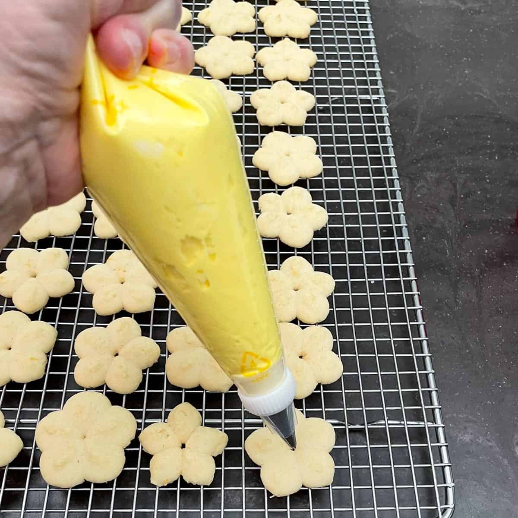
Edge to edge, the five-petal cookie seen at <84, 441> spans 0.044 metres.
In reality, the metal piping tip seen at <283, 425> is 0.018 metres wide.
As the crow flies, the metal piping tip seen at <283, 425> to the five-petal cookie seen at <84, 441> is 0.113 metres.
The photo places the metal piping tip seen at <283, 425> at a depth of 0.371 metres.
